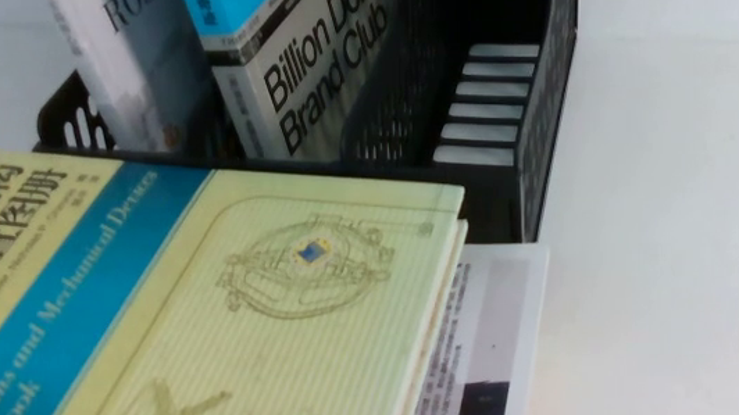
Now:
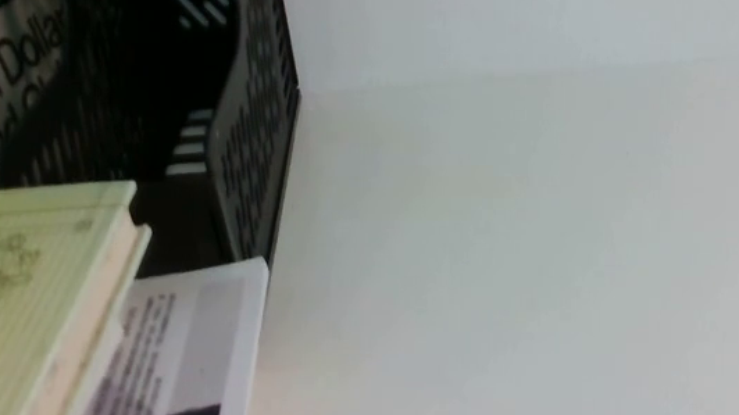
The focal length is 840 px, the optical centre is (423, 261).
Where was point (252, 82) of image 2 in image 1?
[549, 57]
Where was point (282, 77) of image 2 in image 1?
[567, 28]
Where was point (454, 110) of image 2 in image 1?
[733, 74]
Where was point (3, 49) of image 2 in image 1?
[334, 0]
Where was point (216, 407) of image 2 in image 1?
[505, 384]
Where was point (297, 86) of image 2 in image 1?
[576, 30]
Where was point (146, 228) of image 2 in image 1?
[464, 223]
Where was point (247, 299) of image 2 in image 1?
[532, 281]
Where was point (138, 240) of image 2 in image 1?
[458, 235]
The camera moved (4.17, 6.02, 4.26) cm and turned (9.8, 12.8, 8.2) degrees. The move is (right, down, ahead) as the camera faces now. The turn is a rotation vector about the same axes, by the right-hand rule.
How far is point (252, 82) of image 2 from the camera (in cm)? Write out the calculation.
Same point in image 1: (549, 57)
Lens distortion: small
Without the rotation = (549, 57) rotated by (-9.8, -12.8, -8.2) degrees = (340, 203)
Parallax in y = 203 - 82 = 121 px
Pixels from centre = 203 - 261 = -58 px
Depth = (focal length * move down - pixels from centre * move ahead) / parallax = (840 * 6.02 - (-58) * 4.26) / 121 = (5056.8 - (-247.08)) / 121 = 5303.88 / 121 = 43.8 cm
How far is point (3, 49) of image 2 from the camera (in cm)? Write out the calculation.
Same point in image 1: (334, 0)
Lens distortion: small
Without the rotation = (334, 0) rotated by (-9.8, -12.8, -8.2) degrees = (116, 170)
Parallax in y = 170 - 49 = 121 px
Pixels from centre = 170 - 261 = -91 px
Depth = (focal length * move down - pixels from centre * move ahead) / parallax = (840 * 6.02 - (-91) * 4.26) / 121 = (5056.8 - (-387.66)) / 121 = 5444.46 / 121 = 45.0 cm
